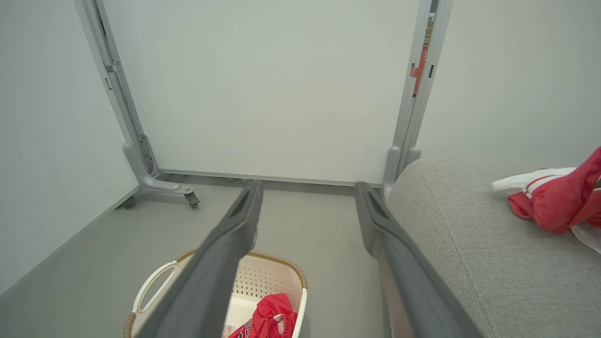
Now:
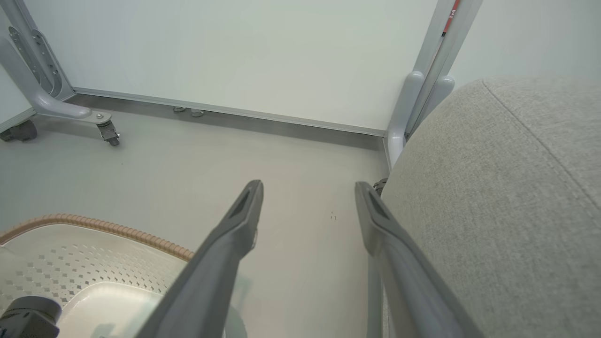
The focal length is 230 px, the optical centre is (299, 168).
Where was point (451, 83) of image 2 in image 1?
[419, 152]
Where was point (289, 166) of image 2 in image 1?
[317, 214]
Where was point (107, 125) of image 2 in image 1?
[191, 194]
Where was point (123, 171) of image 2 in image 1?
[205, 225]
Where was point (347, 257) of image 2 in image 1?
[365, 270]
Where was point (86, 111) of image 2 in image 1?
[177, 185]
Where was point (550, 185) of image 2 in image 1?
[429, 206]
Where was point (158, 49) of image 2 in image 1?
[227, 143]
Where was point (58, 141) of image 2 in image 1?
[152, 207]
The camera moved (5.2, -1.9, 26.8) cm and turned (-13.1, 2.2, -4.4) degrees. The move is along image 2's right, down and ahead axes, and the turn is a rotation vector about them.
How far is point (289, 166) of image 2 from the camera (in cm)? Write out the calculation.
Match in image 1: (317, 214)
Lens distortion: small
With the camera's turn undone = (317, 214) rotated by (13.1, -2.2, 4.4) degrees = (306, 162)
Shift in x = 306 - 289 = 17 px
Pixels from centre = 306 - 299 = 7 px
Depth = (focal length * move right - pixels from centre * move ahead) / shift = (230 * 5.2 - 7 * 26.8) / 17 = (1196 - 187.6) / 17 = 1008.4 / 17 = 59.3 cm
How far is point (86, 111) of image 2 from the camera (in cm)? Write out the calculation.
Match in image 1: (177, 185)
Lens distortion: too large to triangulate
Depth by eye ~ 56.1 cm
